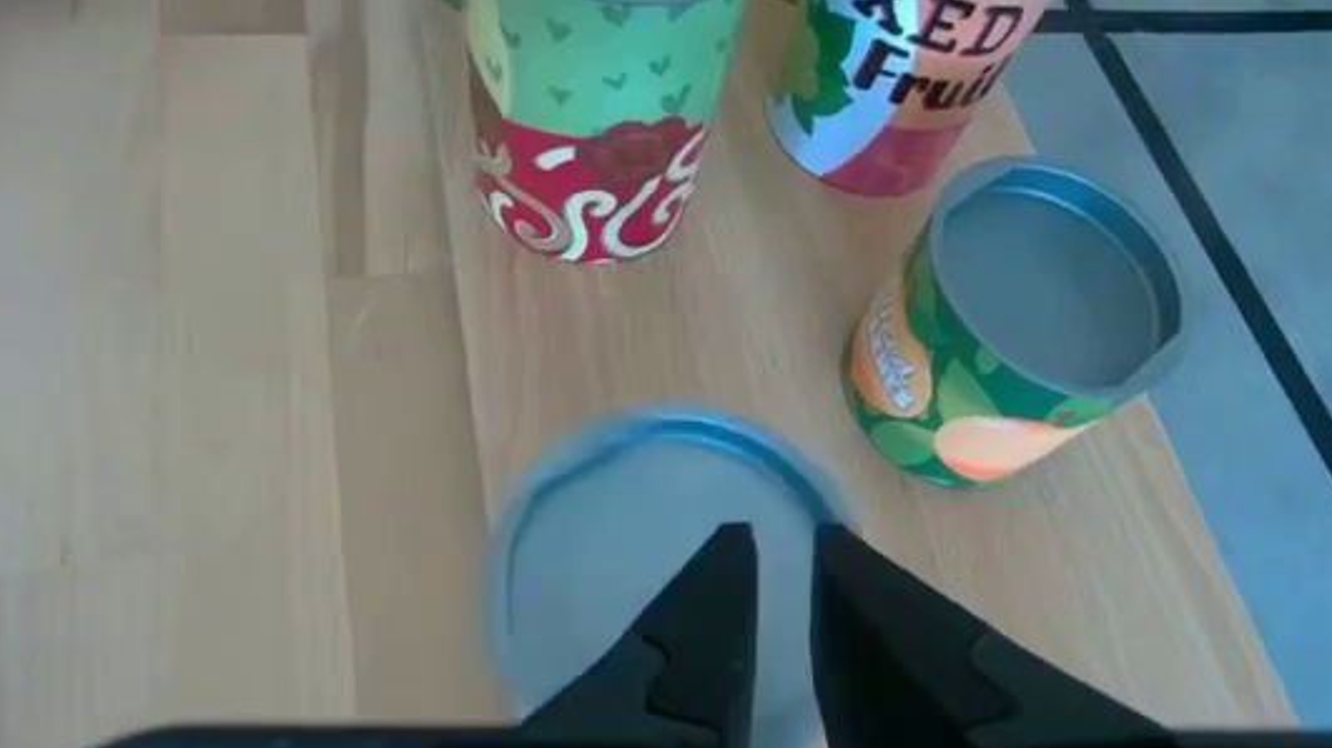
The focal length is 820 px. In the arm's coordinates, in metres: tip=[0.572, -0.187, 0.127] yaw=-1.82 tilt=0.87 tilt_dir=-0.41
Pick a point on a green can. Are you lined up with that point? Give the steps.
Green can: pixel (1017, 332)
Where the gripper would land, going straight down: (649, 726)
Error right in the image ≈ 0.065 m
Error up in the image ≈ 0.069 m
Image right, in the arm's axes = (cos(yaw), sin(yaw)) = (cos(-1.82), sin(-1.82)) = (-0.247, -0.969)
Image up, in the arm's axes = (-sin(yaw), cos(yaw)) = (0.969, -0.247)
Move = error right × image right + error up × image up = 0.065 × (-0.247, -0.969) + 0.069 × (0.969, -0.247) = (0.051, -0.080) m
Goal = tip + move = (0.572, -0.187) + (0.051, -0.080) = (0.623, -0.267) m
Distance to move = √(0.051² + (-0.080)²) = 0.095 m
Lined up (within 0.02 m)? 0.095 ≥ 0.02, so no
